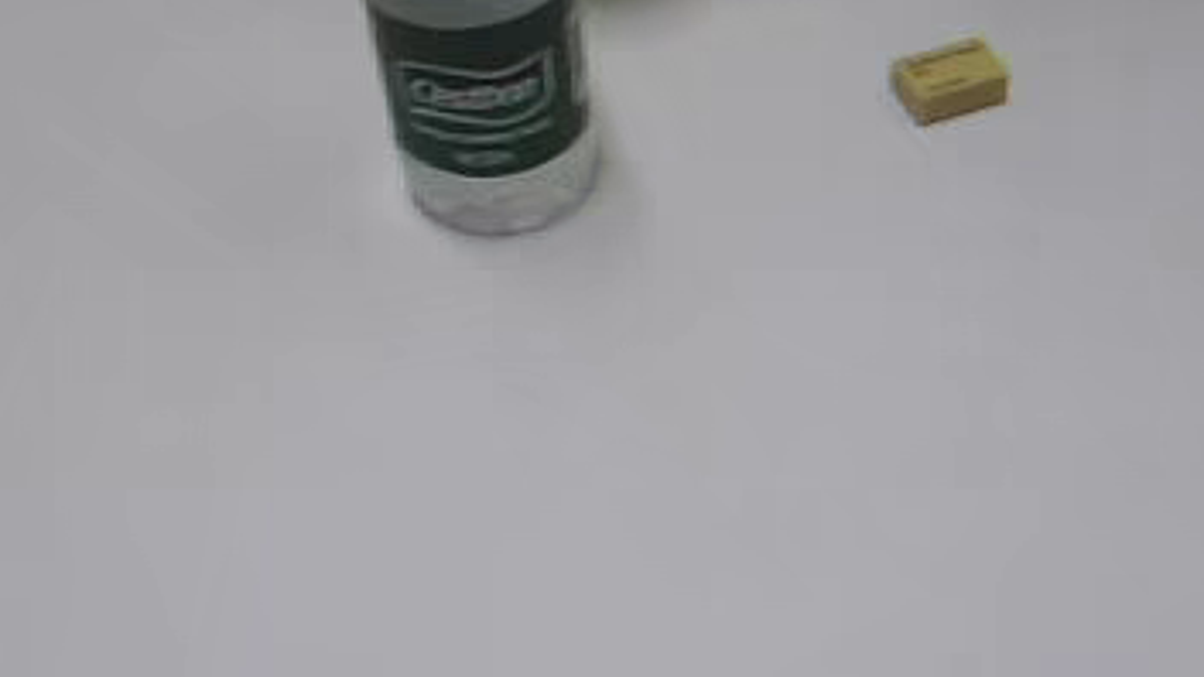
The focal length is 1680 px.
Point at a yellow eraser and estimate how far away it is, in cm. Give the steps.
Position in the image: (959, 76)
Opposite edges: (899, 95), (1004, 65)
Span in the image = √((1004 − 899)² + (95 − 65)²) = 109 px
Actual span ≈ 3.4 cm
Depth = focal length × actual span / span in the image = 1680 × 3.4 / 109 = 52.4 cm
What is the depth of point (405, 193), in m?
0.487
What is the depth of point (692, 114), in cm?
50.8
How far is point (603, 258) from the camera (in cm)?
46.7
